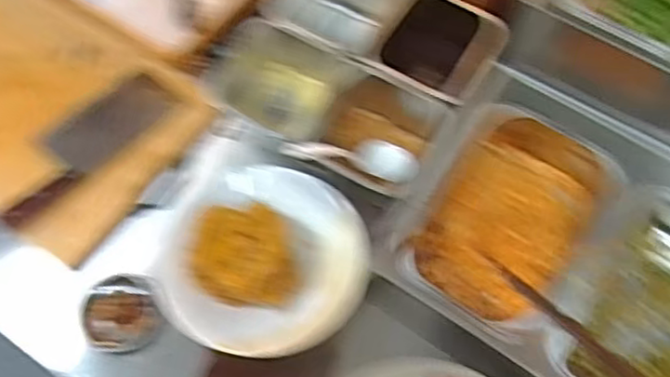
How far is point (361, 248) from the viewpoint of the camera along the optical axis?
0.79 meters

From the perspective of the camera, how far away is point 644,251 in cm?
77.6

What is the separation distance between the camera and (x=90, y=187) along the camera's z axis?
34.48 inches

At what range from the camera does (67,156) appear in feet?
3.00

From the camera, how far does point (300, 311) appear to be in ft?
2.50

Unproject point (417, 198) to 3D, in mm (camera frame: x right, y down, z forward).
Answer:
(94, 12, 758)

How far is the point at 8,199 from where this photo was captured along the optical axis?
87.6cm

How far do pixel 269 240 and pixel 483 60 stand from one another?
0.34m

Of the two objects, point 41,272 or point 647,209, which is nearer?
point 647,209

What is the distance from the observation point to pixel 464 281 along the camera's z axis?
737 millimetres

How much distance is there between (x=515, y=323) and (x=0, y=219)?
0.63 m

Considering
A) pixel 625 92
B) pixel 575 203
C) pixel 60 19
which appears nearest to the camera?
pixel 575 203

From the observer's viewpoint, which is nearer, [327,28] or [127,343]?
[127,343]

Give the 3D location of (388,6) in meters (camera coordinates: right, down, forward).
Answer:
(0.069, -0.233, 0.862)

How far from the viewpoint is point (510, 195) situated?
0.79 meters

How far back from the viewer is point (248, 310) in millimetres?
775

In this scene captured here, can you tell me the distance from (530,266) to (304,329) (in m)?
0.26

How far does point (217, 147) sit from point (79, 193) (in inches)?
7.39

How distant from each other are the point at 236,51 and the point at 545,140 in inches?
16.00

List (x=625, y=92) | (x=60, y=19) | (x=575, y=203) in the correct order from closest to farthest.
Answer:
1. (x=575, y=203)
2. (x=625, y=92)
3. (x=60, y=19)

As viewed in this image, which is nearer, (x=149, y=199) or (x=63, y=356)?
(x=63, y=356)

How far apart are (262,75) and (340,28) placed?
0.13 meters

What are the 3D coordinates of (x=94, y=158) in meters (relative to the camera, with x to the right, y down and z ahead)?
(-0.332, -0.041, 0.928)
